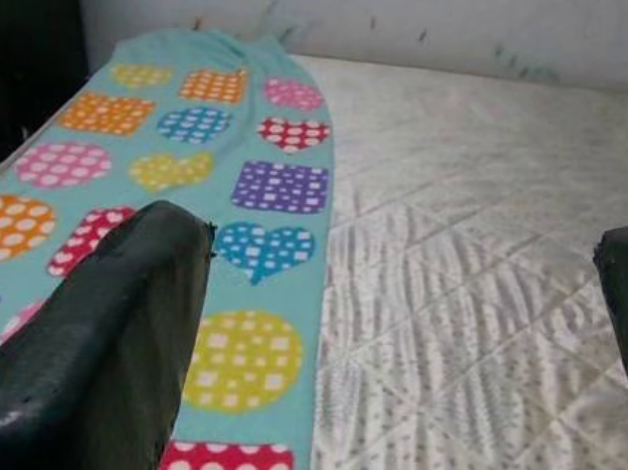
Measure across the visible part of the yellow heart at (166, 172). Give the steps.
Actual span ≈ 11.3 cm
Opposite edges: (130, 174), (210, 171)
Span in pixels = sqrt((210 - 130)^2 + (174 - 171)^2) = 80 px
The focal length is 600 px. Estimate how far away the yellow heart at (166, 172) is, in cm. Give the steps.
Distance from the camera = focal length * actual span / span in pixels = 600 * 11.3 / 80 = 84.8 cm
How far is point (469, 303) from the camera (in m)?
0.70
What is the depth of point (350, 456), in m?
0.52
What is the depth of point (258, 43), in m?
1.32
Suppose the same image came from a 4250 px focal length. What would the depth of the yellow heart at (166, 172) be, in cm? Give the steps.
Distance from the camera = focal length * actual span / span in pixels = 4250 * 11.3 / 80 = 600.3 cm
